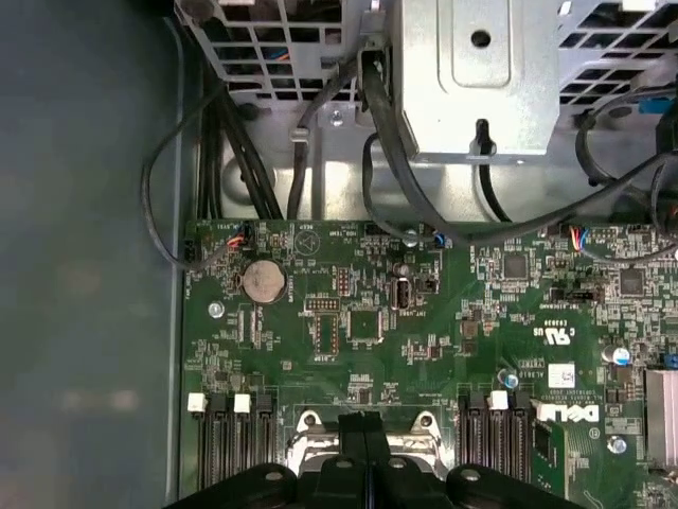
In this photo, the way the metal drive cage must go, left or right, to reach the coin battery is left.
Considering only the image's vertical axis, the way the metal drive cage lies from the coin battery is up.
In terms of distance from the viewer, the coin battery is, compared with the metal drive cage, farther.
